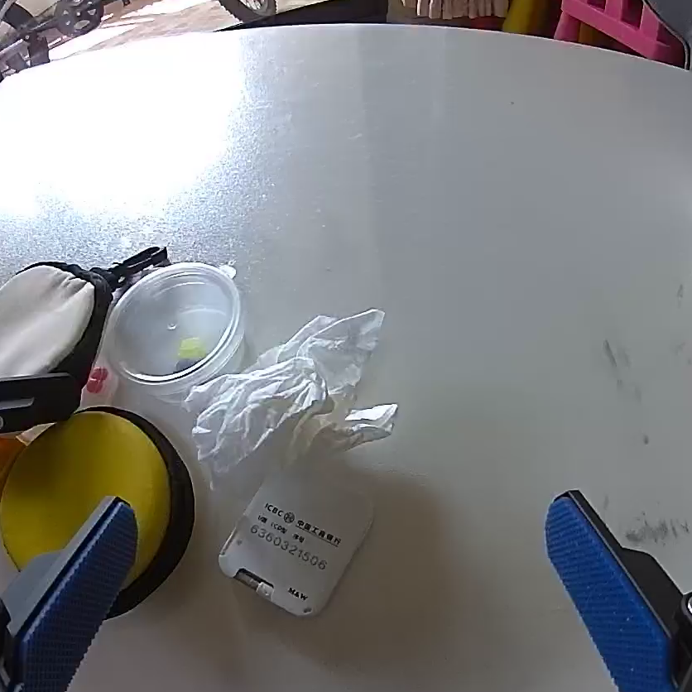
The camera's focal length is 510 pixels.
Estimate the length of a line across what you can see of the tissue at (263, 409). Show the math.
Real span ≈ 6.1 cm
Edges: (192, 437), (363, 372)
Apparent span = √((363 - 192)² + (437 - 372)²) = 183 px
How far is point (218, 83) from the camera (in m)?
0.345
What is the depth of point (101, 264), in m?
0.251
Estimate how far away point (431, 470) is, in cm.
17.7
